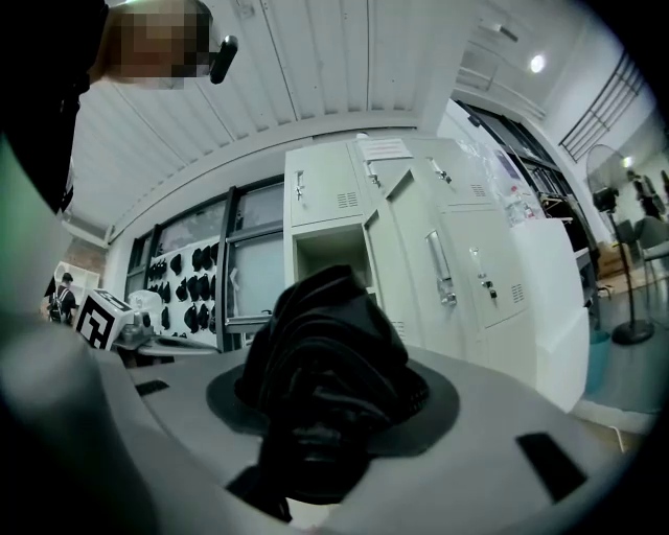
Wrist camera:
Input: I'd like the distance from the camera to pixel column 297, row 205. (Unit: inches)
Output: Roughly 21.7 in.
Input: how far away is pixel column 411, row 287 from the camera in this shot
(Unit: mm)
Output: Roughly 323 mm.
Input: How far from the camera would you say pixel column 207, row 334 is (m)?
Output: Roughly 1.178 m.
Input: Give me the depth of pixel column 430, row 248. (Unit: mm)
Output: Roughly 274 mm.
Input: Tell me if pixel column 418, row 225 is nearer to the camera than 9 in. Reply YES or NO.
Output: NO.
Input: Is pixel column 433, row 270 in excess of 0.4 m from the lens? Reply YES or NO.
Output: NO.
